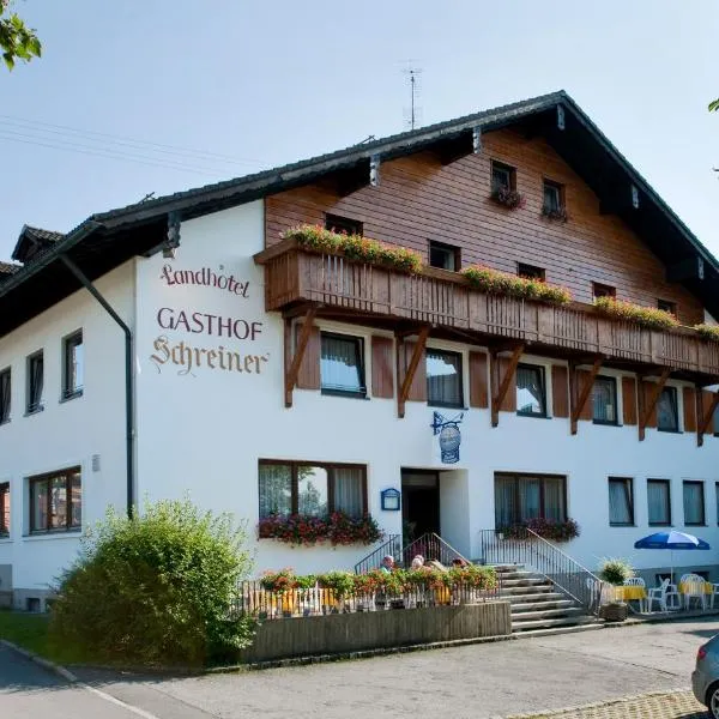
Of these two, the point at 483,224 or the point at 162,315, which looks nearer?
the point at 162,315

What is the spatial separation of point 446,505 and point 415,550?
2080mm

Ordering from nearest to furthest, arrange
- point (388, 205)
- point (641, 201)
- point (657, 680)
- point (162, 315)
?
point (657, 680)
point (162, 315)
point (388, 205)
point (641, 201)

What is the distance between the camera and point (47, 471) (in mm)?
22031

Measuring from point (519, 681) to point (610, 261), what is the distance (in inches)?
601

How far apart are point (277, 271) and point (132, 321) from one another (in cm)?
283

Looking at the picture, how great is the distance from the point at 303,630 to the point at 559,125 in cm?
1504

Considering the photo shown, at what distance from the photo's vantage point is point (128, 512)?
18375 millimetres

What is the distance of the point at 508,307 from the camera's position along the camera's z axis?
22938mm

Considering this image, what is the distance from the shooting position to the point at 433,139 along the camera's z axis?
23062 mm

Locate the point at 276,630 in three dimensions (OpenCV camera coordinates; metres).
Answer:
(-1.19, 3.88, 15.72)

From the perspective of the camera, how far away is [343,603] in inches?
663

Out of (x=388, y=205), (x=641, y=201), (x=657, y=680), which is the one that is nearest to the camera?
(x=657, y=680)

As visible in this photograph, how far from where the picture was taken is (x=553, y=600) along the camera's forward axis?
21500 mm

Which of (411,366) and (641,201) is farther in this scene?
(641,201)

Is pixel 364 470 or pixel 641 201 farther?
pixel 641 201

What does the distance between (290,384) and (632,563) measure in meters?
11.1

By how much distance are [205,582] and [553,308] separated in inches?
455

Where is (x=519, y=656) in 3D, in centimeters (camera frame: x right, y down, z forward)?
(250, 464, 1719)

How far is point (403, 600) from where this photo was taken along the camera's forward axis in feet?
58.1

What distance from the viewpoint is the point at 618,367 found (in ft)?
89.8

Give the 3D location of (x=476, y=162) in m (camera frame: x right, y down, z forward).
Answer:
(2.68, -4.52, 25.23)

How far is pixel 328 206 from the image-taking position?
21.9 m
